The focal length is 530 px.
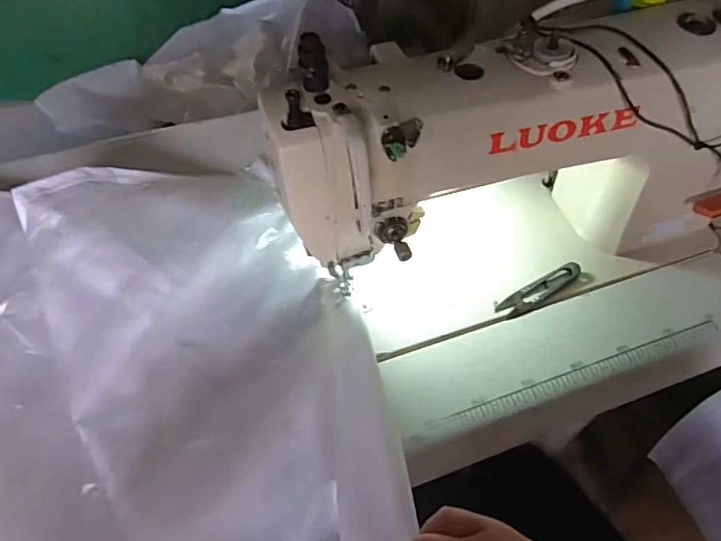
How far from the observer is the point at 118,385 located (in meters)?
0.47

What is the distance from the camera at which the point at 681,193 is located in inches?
20.12

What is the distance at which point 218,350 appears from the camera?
492 millimetres

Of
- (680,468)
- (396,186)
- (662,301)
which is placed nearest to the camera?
(396,186)

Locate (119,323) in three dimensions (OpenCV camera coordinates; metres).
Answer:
(-0.210, 0.049, 0.495)

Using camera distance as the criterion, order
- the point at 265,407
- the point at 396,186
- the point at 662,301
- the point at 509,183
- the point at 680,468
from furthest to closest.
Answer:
the point at 680,468, the point at 509,183, the point at 662,301, the point at 265,407, the point at 396,186

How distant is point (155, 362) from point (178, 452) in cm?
9.2

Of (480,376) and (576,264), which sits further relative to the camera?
(576,264)

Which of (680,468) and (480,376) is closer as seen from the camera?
(480,376)

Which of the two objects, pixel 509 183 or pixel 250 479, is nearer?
pixel 250 479

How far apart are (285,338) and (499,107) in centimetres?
27.2

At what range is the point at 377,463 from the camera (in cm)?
39.8

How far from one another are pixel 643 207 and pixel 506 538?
0.36 metres

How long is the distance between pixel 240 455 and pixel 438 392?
17.3 cm

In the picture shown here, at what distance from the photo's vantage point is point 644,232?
53.9cm

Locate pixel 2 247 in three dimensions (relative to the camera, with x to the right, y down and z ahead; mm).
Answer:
(-362, -21, 590)

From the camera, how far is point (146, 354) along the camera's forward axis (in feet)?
1.60

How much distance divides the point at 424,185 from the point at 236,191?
0.857ft

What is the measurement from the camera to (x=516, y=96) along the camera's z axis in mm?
373

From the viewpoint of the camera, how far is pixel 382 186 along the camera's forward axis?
1.268 ft

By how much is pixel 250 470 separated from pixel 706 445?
2.072 feet

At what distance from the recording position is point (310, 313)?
20.03 inches

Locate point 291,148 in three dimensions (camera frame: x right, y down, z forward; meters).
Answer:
(-0.042, -0.078, 0.356)
